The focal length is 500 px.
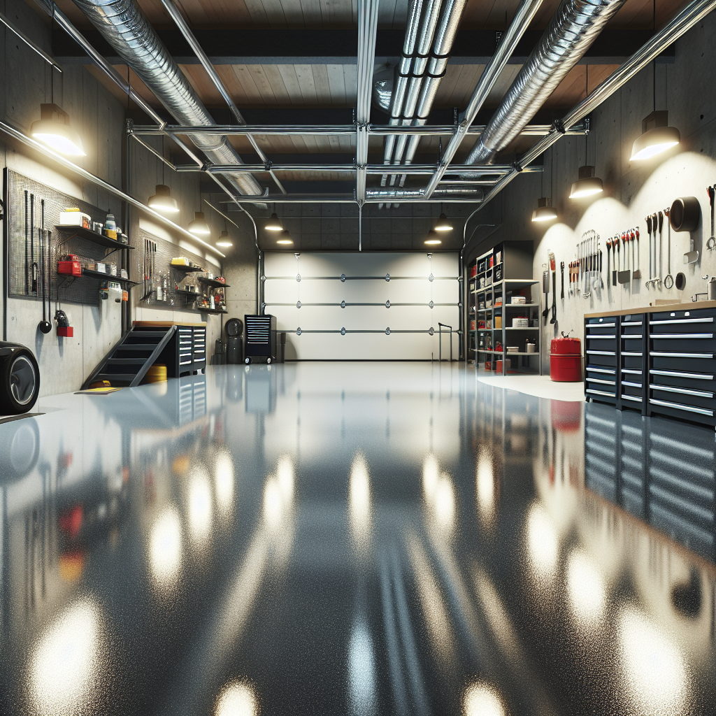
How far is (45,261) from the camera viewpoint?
5238 millimetres

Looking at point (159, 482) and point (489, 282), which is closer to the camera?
point (159, 482)

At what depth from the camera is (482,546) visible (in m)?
1.54

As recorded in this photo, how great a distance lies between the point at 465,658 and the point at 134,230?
306 inches

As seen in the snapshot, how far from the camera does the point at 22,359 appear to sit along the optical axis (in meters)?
4.03

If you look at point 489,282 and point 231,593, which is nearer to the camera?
point 231,593

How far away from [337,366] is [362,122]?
640cm

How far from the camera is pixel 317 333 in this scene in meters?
13.1

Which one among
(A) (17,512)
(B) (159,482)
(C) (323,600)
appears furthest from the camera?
(B) (159,482)

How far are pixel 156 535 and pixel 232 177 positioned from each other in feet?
27.9

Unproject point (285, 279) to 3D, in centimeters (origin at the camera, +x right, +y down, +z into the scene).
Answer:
(-189, -206, 1302)

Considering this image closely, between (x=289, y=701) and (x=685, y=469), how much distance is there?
2.30m

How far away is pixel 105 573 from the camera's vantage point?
1.37 meters

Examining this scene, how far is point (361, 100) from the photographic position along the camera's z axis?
520 centimetres

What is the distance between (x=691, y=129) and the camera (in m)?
4.63

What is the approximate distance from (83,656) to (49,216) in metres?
5.53

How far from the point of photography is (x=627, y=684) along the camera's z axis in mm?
923

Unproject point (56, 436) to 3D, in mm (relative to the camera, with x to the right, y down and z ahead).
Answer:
(-1949, 509, 3223)

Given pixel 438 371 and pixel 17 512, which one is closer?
pixel 17 512

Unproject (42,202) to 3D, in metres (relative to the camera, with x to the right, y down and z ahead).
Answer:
(-3.28, -1.62, 5.17)

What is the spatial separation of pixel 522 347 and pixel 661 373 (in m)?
5.19

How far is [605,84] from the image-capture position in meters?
4.84

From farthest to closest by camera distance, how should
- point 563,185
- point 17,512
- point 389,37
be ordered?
point 563,185, point 389,37, point 17,512
